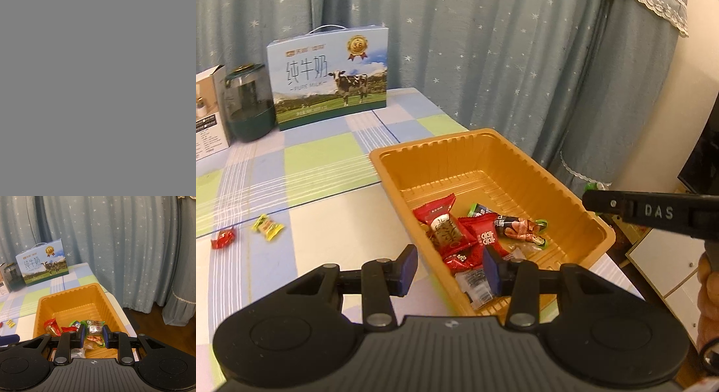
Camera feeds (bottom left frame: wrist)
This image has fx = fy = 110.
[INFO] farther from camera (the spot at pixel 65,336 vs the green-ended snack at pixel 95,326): green-ended snack at pixel 95,326
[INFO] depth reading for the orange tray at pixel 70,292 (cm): 37.5
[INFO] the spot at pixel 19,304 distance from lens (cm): 45.1
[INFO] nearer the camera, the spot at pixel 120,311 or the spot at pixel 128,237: spot at pixel 120,311
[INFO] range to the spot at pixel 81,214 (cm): 62.4
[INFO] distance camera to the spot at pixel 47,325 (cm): 26.9
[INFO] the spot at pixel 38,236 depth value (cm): 60.4
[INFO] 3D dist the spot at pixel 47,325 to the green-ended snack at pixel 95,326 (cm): 19.3
